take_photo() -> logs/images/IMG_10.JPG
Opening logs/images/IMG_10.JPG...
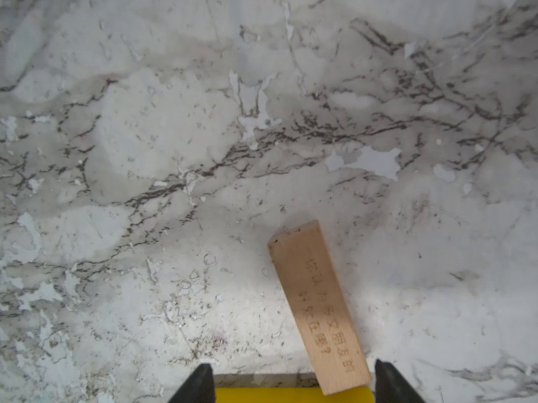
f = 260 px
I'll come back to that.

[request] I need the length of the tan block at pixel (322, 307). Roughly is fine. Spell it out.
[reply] eight centimetres
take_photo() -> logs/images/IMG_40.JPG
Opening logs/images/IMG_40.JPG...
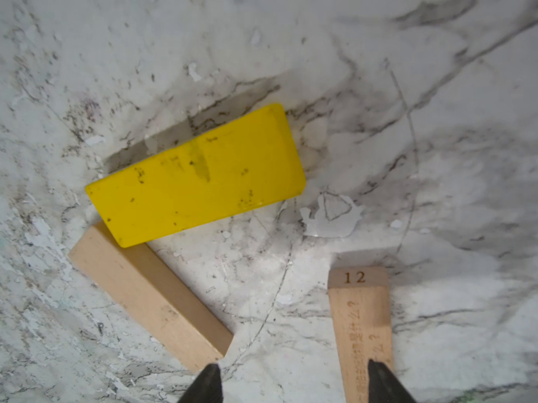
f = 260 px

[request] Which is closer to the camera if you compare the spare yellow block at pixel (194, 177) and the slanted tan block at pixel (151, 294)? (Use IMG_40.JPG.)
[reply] the spare yellow block
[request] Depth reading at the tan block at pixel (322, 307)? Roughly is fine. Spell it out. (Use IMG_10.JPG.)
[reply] twelve centimetres
